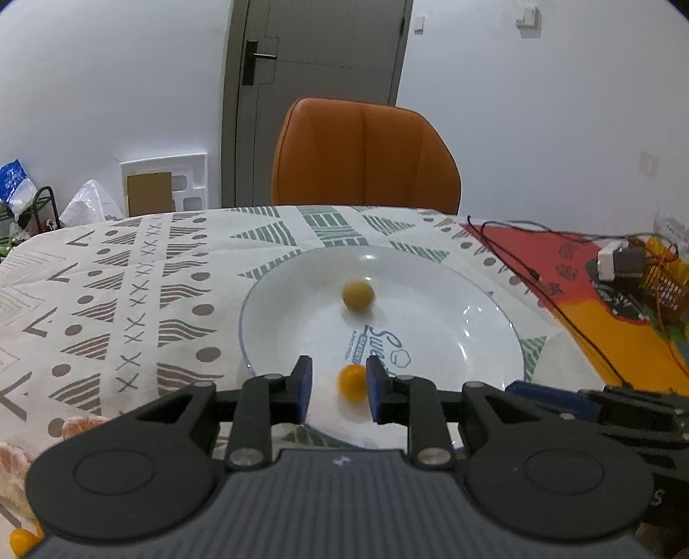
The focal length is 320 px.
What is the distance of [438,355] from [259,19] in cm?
160.0

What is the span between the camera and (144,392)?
174mm

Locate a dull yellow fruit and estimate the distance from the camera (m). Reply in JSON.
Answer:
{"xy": [358, 295], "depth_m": 0.265}

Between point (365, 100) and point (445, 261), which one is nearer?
point (445, 261)

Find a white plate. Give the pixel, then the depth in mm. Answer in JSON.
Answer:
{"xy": [486, 340], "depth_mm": 239}

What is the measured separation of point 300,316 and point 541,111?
0.977m

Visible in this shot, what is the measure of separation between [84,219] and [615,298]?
184.2 cm

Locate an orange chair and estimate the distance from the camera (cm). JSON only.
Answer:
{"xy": [365, 159], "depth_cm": 70.8}

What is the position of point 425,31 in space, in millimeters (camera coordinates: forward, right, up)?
(1139, 407, 1240)

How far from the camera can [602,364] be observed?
0.262 meters

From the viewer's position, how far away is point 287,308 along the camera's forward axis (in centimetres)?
24.4

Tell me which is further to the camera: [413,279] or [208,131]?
[208,131]

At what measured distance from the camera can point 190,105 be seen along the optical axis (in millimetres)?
1219

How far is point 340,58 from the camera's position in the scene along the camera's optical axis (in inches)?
50.94

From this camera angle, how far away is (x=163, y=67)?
41.60 inches

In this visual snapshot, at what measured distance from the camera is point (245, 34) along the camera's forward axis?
1.090 m

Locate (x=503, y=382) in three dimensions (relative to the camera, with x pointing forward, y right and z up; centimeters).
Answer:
(19.5, 11.2, -6.6)

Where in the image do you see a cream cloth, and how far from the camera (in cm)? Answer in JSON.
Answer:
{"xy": [129, 292], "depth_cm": 25.3}

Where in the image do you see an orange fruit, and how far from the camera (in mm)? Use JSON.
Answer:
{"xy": [352, 382], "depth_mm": 191}

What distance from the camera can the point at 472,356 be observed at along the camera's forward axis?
0.237m

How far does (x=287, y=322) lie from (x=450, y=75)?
134.3cm

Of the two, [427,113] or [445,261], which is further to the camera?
[427,113]
